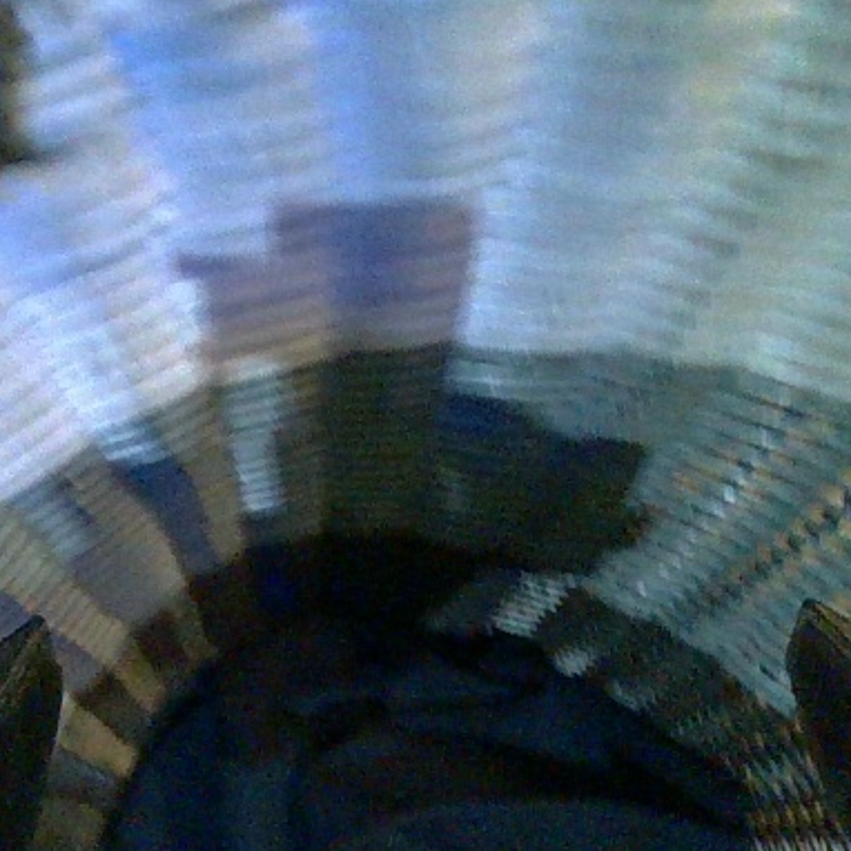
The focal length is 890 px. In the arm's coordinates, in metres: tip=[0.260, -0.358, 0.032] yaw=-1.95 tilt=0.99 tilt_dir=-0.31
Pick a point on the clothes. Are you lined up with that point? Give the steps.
Clothes: at (437, 825)
Going straight down, the gripper lands at: (409, 799)
Offset right in the image ≈ 0.010 m
Offset up in the image ≈ -0.009 m
Image right, in the arm's axes = (cos(yaw), sin(yaw)) = (cos(-1.95), sin(-1.95)) = (-0.370, -0.929)
Image up, in the arm's axes = (-sin(yaw), cos(yaw)) = (0.929, -0.370)
Move = offset right · image right + offset up · image up = 0.010 · (-0.370, -0.929) + (-0.009) · (0.929, -0.370) = (-0.012, -0.006) m
New position = tip + move = (0.260, -0.358) + (-0.012, -0.006) = (0.248, -0.364) m
Length of the move = √((-0.012)² + (-0.006)²) = 0.013 m
Lined up (within 0.02 m)? 0.013 < 0.02, so yes
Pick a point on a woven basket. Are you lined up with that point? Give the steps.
Woven basket: at (687, 337)
Going straight down, the gripper lands at: (409, 799)
Offset right in the image ≈ 0.084 m
Offset up in the image ≈ 0.115 m
Image right, in the arm's axes = (cos(yaw), sin(yaw)) = (cos(-1.95), sin(-1.95)) = (-0.370, -0.929)
Image up, in the arm's axes = (-sin(yaw), cos(yaw)) = (0.929, -0.370)
Move = offset right · image right + offset up · image up = 0.084 · (-0.370, -0.929) + 0.115 · (0.929, -0.370) = (0.076, -0.121) m
New position = tip + move = (0.260, -0.358) + (0.076, -0.121) = (0.336, -0.479) m
Length of the move = √(0.076² + (-0.121)²) = 0.143 m
Lined up (within 0.02 m)? 0.143 ≥ 0.02, so no
